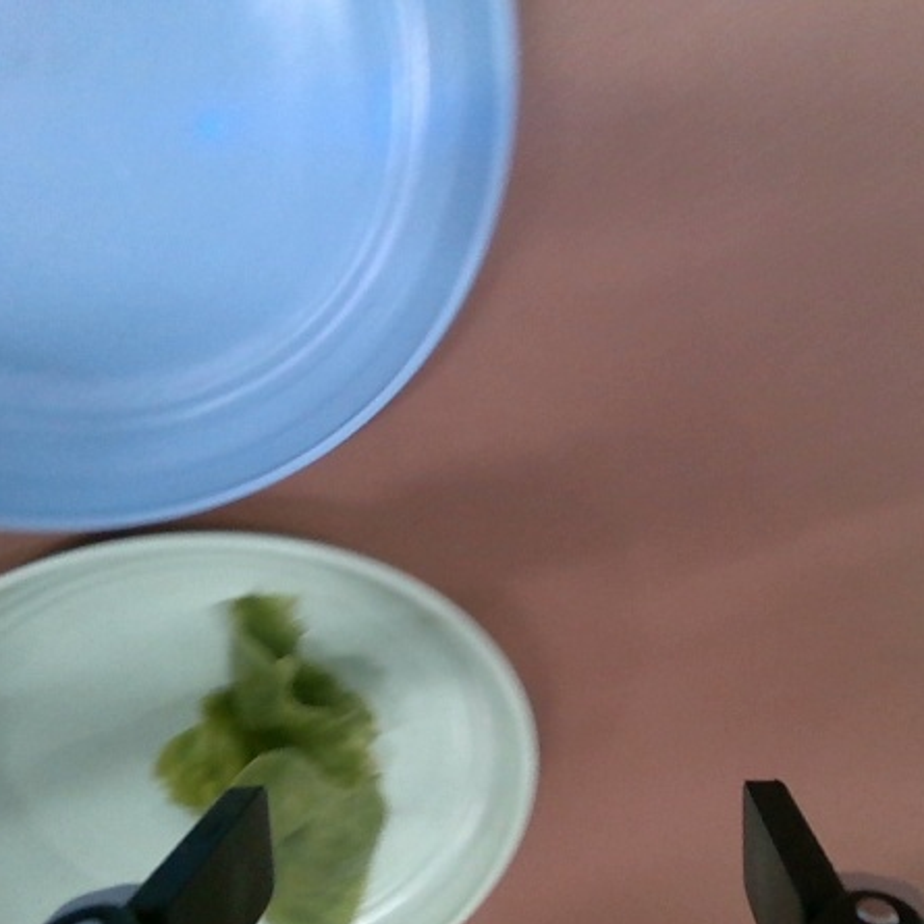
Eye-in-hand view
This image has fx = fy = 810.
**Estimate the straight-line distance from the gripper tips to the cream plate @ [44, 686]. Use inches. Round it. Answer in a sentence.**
From the end effector fingertips to the cream plate @ [44, 686] it is 6 inches.

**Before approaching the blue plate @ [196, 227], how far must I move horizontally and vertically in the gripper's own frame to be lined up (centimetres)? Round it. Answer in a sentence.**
The sideways and vertical offset from the gripper's axis to the blue plate @ [196, 227] is 8 centimetres left and 12 centimetres up.

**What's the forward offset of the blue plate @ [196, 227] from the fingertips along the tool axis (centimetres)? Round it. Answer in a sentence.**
The forward offset of the blue plate @ [196, 227] from the gripper's fingertips along the tool axis is 4 centimetres.

